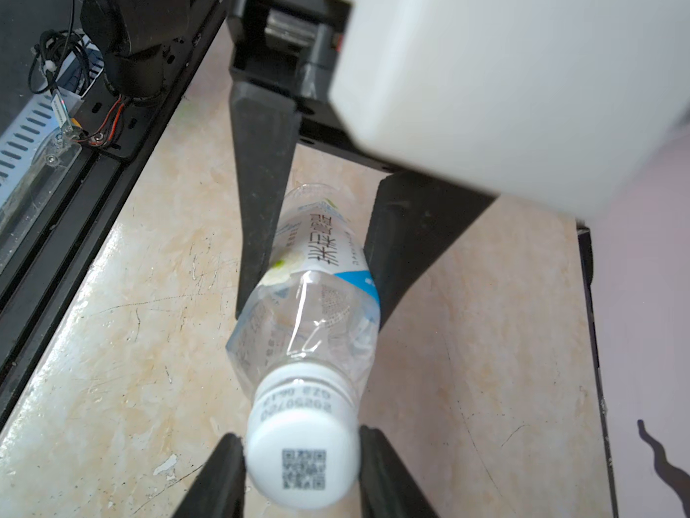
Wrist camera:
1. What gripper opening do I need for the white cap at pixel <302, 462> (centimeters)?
2.9 centimeters
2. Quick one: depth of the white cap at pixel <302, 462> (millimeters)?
83 millimeters
